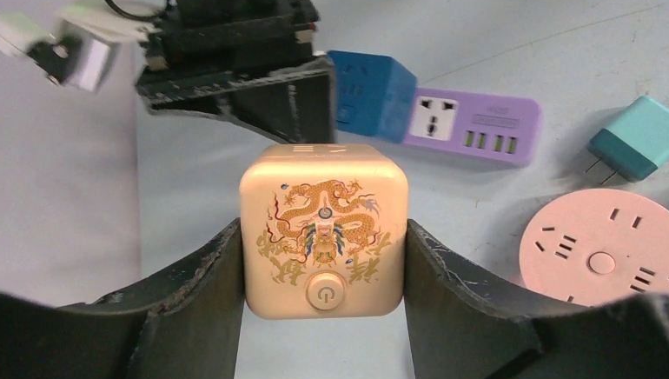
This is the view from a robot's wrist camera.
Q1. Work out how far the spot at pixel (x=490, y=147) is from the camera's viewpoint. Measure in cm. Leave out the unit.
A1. 28.6

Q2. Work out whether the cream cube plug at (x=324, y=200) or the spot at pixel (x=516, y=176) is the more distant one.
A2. spot at pixel (x=516, y=176)

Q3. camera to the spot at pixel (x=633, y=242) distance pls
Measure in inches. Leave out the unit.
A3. 9.5

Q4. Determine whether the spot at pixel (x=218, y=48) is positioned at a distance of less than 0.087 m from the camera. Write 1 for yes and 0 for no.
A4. 0

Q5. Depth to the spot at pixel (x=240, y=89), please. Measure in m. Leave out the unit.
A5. 0.192

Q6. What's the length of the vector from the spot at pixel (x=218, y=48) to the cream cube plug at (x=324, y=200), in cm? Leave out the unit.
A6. 12.2

